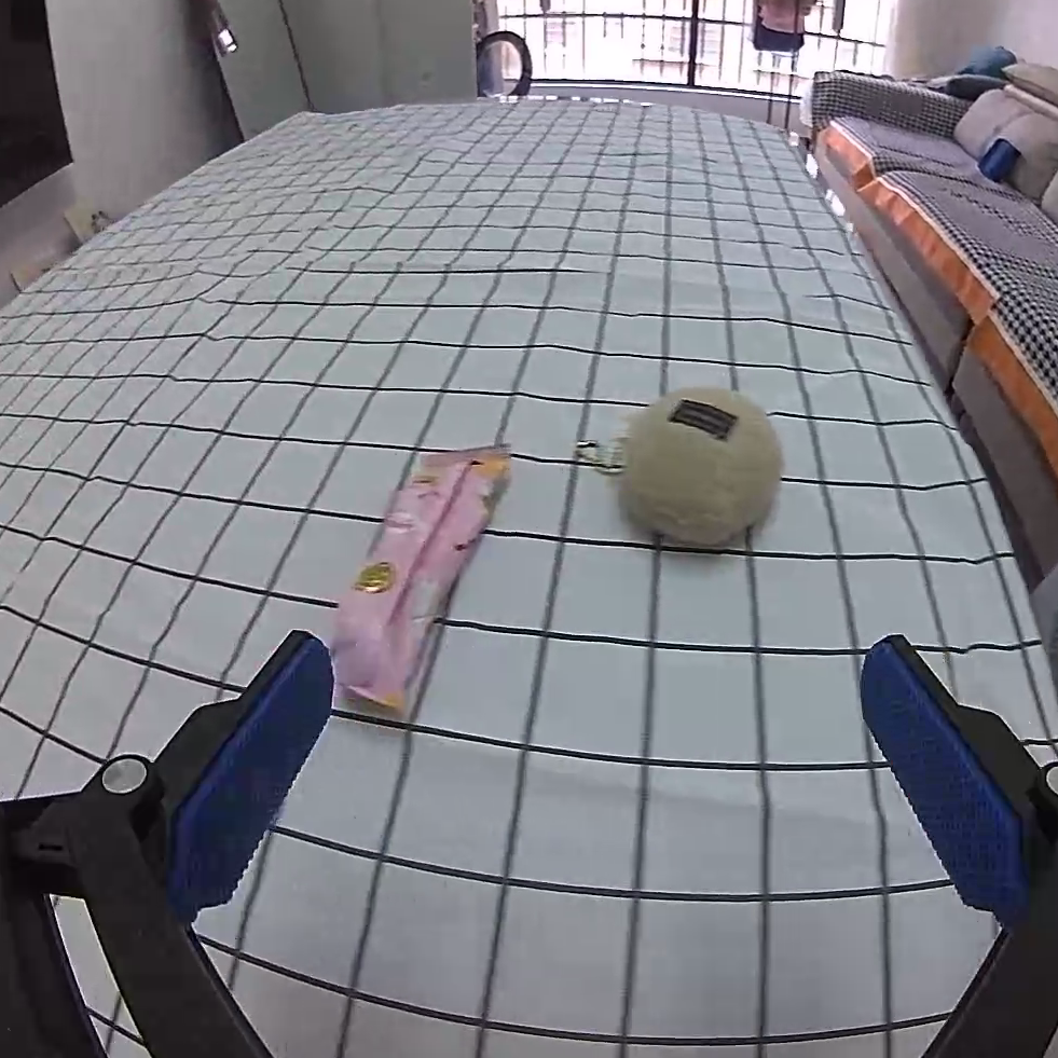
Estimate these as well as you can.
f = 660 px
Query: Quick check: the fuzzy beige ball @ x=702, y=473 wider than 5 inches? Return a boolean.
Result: false
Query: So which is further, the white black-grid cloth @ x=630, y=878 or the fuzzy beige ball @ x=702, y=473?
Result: fuzzy beige ball
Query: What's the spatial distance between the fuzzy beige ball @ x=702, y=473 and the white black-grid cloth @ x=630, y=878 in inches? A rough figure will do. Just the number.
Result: 6
